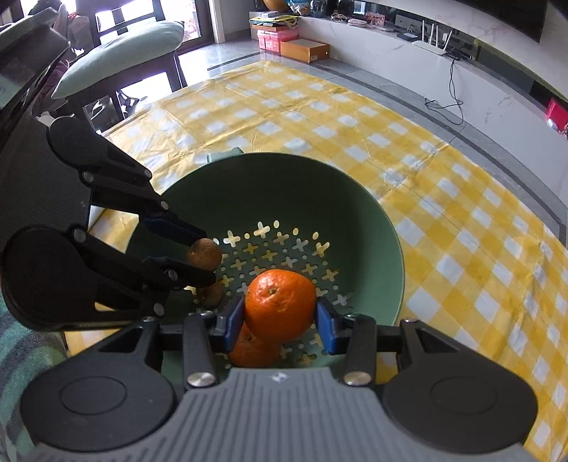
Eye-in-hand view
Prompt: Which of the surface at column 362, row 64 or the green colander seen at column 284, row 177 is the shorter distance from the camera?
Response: The green colander seen at column 284, row 177

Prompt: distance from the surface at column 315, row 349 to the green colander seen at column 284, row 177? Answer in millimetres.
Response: Approx. 151 mm

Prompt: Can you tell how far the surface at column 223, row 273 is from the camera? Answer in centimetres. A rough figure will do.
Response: Approx. 25 cm

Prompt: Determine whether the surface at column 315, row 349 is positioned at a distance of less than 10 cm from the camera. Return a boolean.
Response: False

